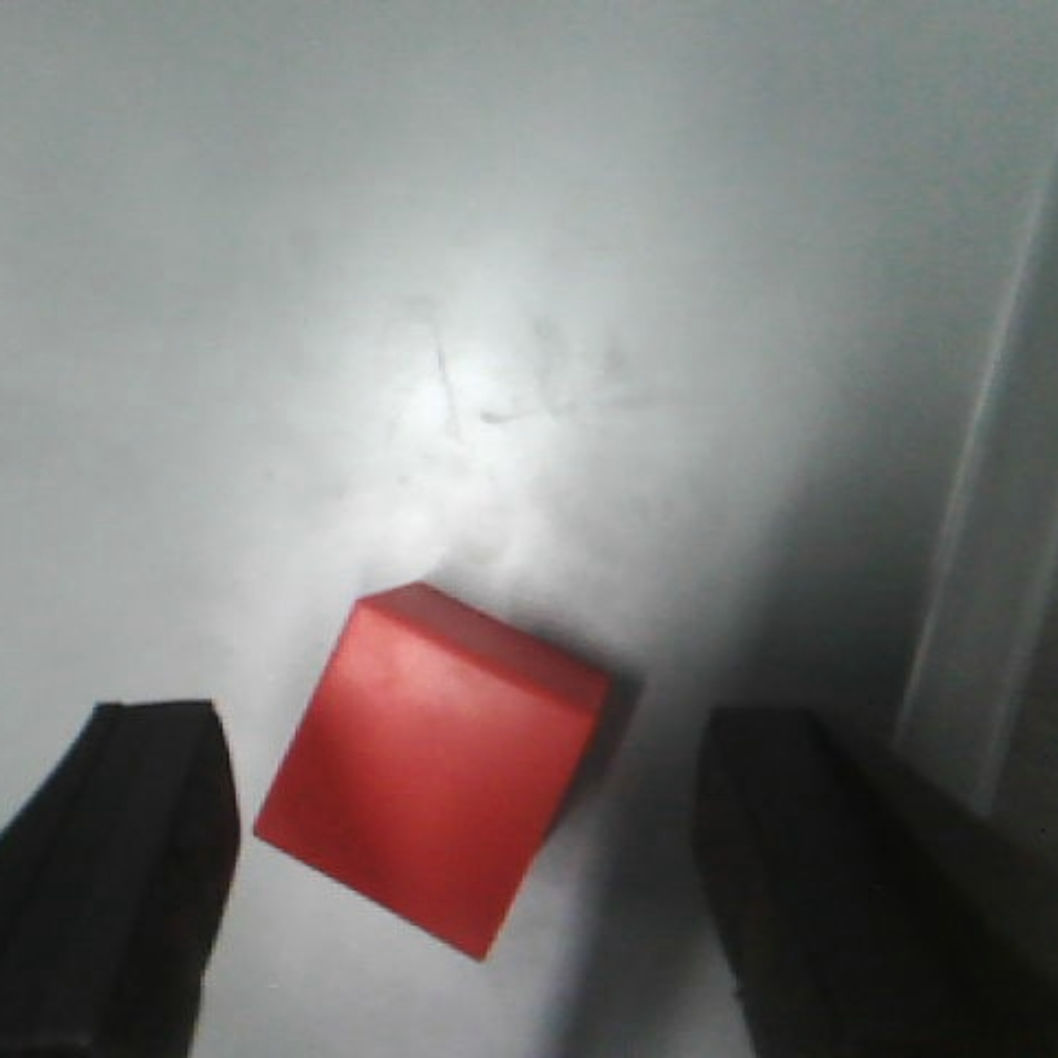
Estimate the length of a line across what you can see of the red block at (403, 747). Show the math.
Real size ≈ 3.3 cm
Edges: (312, 703), (552, 820)
Size in pixels = √((552 − 312)² + (820 − 703)²) = 267 px
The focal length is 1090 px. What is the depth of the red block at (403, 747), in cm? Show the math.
Depth = focal length × real size ÷ size in pixels = 1090 × 3.3 ÷ 267 = 13.5 cm
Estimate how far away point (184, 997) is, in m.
0.09
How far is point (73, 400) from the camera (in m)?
0.19
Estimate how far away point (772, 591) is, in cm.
16.7
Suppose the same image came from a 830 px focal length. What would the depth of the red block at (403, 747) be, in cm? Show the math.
Depth = focal length × real size ÷ size in pixels = 830 × 3.3 ÷ 267 = 10.3 cm
